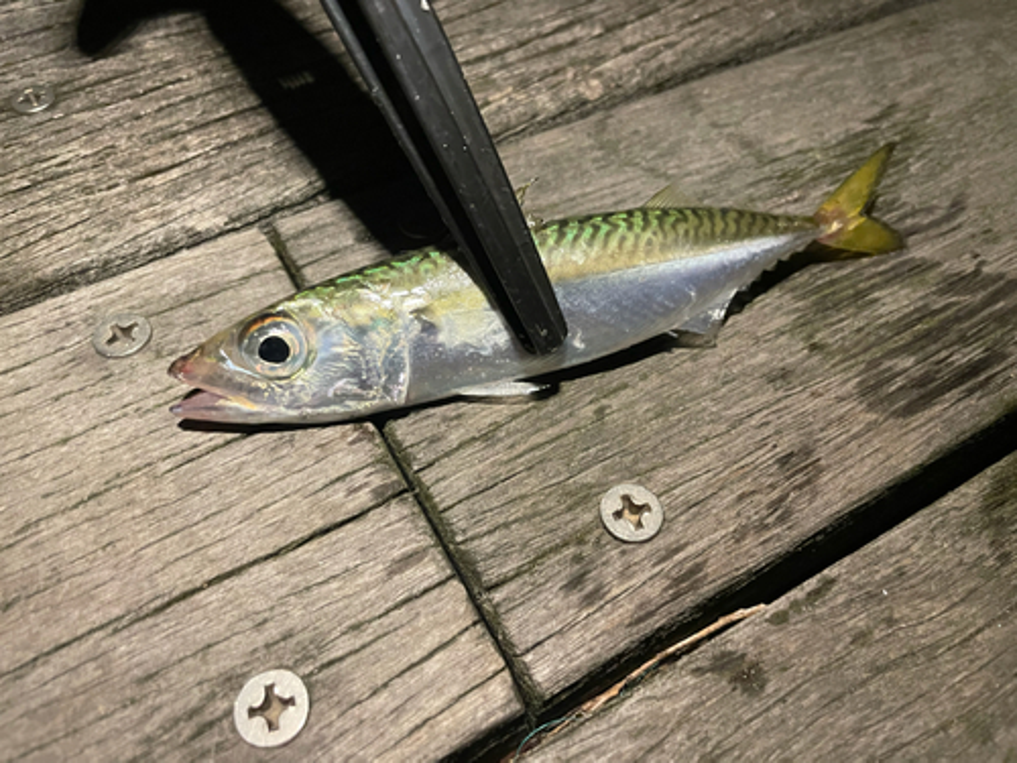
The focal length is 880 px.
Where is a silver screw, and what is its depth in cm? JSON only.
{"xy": [271, 709], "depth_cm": 16.2}
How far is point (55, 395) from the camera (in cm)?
19.5
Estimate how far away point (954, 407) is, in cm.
20.0
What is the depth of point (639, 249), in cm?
20.4
